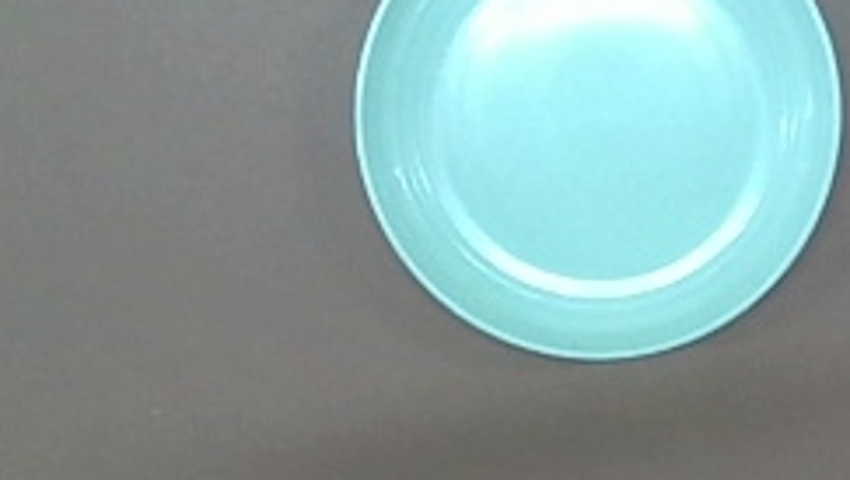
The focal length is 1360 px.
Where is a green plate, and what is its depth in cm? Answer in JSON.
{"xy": [599, 117], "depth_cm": 57.0}
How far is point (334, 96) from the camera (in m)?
0.573
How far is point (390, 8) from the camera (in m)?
0.547
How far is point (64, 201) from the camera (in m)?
0.578
